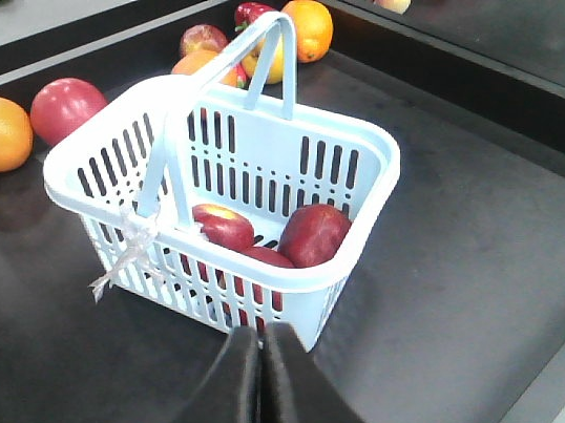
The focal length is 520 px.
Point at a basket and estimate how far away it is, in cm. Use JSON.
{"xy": [180, 142], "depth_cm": 33.0}
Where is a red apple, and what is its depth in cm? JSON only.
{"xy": [315, 231], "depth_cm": 47.8}
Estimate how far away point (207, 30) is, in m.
0.776
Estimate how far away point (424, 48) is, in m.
0.749
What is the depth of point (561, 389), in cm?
36.8
